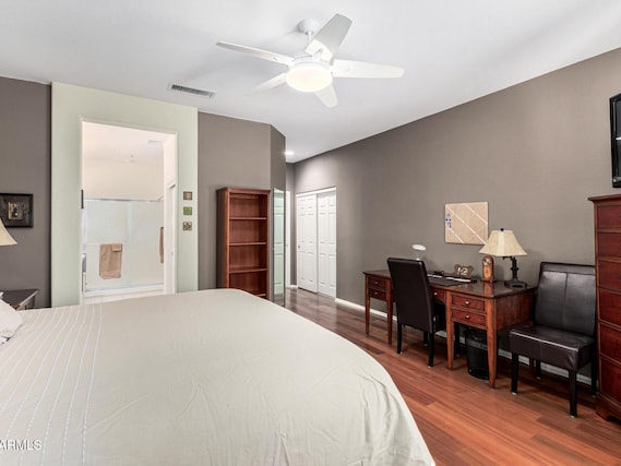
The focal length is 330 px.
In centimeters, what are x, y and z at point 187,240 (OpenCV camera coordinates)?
(-144, 9, 389)

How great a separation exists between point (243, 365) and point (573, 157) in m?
3.14

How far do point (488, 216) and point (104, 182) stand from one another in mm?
6651

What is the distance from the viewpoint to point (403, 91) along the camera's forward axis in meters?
3.30

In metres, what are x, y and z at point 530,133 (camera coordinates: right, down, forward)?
(2.07, -0.93, 3.08)

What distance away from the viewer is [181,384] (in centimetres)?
114

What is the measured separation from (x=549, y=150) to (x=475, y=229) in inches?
39.5

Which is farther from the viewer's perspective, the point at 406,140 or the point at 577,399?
the point at 406,140

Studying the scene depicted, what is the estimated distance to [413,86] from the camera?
3.20 metres

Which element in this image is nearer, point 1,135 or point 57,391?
point 57,391

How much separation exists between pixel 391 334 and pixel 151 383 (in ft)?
9.90

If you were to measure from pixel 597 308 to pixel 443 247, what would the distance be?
1762 mm

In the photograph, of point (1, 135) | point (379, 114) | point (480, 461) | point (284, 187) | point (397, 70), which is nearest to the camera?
point (480, 461)

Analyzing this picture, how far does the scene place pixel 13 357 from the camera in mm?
1373

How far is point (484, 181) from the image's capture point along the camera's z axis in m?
3.51

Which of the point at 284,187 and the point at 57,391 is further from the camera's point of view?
the point at 284,187

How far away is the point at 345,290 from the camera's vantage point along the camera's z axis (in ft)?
18.1

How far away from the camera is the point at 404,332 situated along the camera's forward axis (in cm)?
413

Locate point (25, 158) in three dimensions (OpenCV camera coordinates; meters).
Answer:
(-2.70, -0.70, 3.17)

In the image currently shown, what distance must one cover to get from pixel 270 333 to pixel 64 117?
125 inches

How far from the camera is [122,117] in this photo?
3509 mm

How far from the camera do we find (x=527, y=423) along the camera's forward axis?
7.04 feet

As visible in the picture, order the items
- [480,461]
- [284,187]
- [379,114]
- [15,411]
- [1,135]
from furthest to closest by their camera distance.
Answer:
1. [284,187]
2. [379,114]
3. [1,135]
4. [480,461]
5. [15,411]
